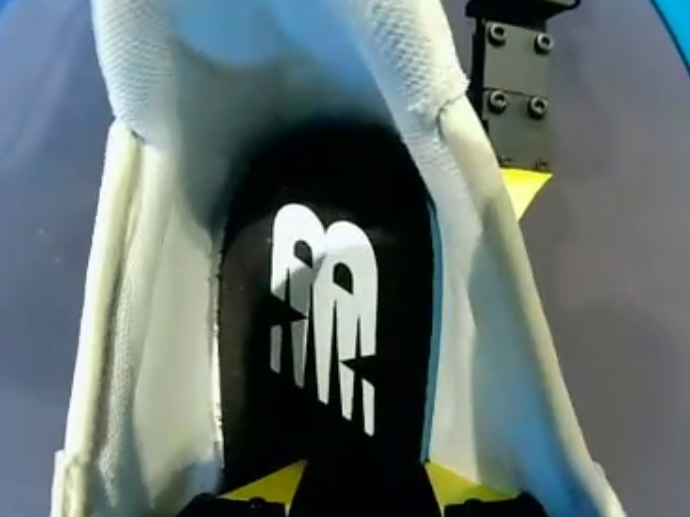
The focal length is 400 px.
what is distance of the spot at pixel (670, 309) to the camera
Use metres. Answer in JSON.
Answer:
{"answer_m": 0.128}
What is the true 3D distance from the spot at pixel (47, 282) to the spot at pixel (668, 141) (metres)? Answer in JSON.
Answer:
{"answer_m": 0.310}
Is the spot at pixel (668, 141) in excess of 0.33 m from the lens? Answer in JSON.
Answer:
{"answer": false}
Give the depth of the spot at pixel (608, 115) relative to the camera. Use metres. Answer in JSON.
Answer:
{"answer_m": 0.148}
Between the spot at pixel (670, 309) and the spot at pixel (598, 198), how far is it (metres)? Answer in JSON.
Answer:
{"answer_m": 0.059}
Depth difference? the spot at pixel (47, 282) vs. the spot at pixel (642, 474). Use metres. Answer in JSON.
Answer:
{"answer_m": 0.037}
